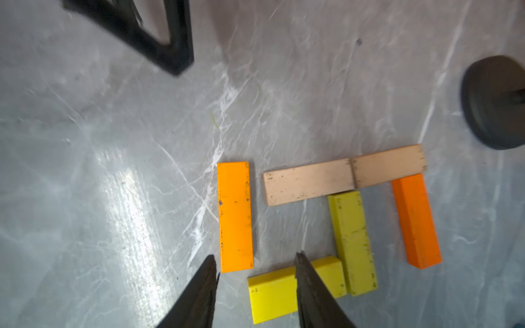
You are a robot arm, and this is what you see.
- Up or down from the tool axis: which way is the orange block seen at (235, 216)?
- Down
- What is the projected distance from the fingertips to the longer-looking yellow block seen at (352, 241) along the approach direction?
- Around 66 millimeters
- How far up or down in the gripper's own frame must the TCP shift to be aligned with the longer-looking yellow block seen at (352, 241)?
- 58 millimeters down
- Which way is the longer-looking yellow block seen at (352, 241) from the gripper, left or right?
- Right
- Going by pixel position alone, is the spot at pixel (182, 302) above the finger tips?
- No
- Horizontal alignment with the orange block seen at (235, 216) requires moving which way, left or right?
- Left
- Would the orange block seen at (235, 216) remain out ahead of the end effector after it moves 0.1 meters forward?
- No
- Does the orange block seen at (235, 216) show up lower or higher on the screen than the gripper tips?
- Higher
